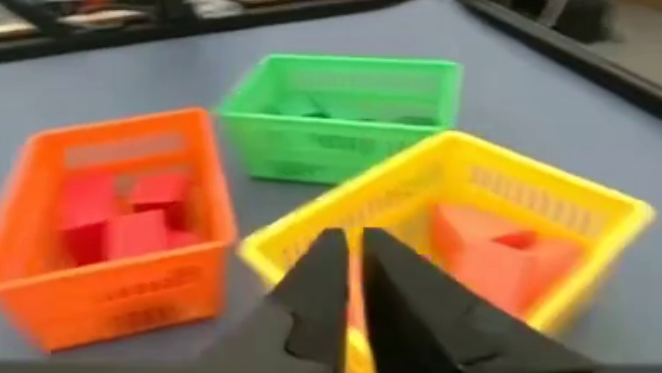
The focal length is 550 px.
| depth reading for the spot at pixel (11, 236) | 26.1 cm |
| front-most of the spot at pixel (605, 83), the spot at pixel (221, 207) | the spot at pixel (221, 207) |
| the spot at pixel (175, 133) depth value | 35.5 cm |
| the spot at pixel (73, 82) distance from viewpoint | 56.1 cm |
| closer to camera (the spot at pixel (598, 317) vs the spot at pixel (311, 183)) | the spot at pixel (598, 317) |
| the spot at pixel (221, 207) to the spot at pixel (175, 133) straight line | 11.2 cm |
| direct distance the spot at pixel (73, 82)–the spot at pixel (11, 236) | 34.9 cm |
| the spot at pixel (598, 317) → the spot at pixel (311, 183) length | 18.6 cm |
